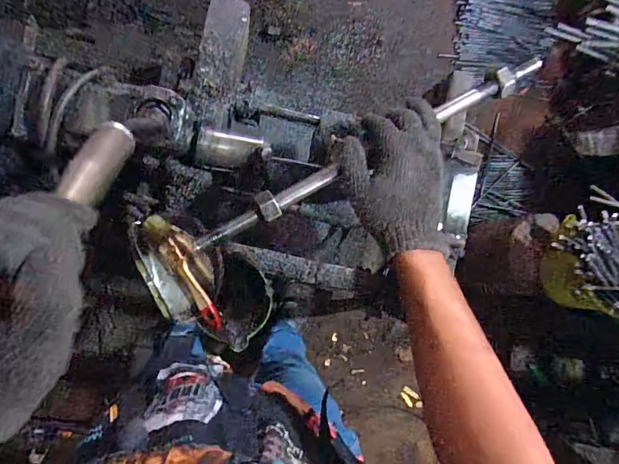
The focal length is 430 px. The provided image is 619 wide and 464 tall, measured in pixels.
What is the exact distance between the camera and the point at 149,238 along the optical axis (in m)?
0.583

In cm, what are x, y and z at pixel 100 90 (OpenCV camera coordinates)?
(-24.0, -16.3, 49.0)

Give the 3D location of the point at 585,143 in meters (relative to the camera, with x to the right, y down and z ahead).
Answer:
(0.876, -0.281, 1.352)

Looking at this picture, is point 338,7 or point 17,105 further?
point 338,7

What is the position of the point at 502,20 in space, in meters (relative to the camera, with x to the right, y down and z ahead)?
(0.632, -0.695, 1.401)

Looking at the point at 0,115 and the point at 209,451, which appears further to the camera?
the point at 0,115

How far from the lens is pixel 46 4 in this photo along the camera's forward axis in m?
1.179

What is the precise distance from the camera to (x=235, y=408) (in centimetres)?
42.3

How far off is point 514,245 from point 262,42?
3.132ft

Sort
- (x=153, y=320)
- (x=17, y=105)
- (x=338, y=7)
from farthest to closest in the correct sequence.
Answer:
(x=338, y=7), (x=153, y=320), (x=17, y=105)

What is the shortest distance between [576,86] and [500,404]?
4.619 feet

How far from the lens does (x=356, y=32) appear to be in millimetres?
1392

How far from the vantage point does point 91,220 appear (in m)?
0.263

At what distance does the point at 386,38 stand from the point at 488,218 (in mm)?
686

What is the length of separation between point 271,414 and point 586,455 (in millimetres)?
1252

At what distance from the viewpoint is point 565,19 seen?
1.371 meters

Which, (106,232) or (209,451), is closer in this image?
(209,451)

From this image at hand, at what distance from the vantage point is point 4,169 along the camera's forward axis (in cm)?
50.4

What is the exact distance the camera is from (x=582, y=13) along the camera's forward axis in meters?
1.339

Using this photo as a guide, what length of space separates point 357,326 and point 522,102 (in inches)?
38.33

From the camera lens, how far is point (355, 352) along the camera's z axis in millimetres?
1376

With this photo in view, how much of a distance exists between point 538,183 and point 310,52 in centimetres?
91.6

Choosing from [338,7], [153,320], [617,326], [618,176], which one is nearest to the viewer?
[153,320]
